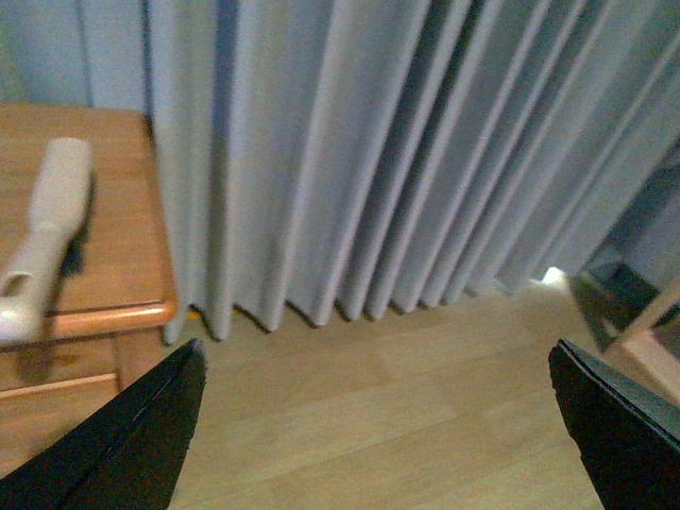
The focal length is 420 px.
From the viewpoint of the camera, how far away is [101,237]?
39.1 cm

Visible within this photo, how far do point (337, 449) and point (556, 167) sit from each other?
86.9 centimetres

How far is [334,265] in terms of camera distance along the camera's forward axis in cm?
98.2

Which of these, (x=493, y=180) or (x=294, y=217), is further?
(x=493, y=180)

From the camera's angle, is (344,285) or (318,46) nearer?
(318,46)

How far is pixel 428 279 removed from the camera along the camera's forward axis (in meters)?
1.250

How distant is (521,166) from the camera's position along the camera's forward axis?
3.400ft

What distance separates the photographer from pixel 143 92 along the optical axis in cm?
61.3

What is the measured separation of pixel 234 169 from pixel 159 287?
0.398 m

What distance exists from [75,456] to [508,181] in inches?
44.64

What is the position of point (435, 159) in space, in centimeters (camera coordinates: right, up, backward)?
(20.5, 21.5, -90.5)

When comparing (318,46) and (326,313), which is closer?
(318,46)

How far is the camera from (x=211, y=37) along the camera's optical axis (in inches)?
23.52

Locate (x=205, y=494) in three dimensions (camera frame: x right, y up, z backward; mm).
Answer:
(-233, -409, -732)

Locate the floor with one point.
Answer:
[446, 352]

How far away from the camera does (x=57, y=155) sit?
38.4 centimetres

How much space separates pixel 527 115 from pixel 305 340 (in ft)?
2.386

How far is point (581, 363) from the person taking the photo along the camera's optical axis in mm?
89
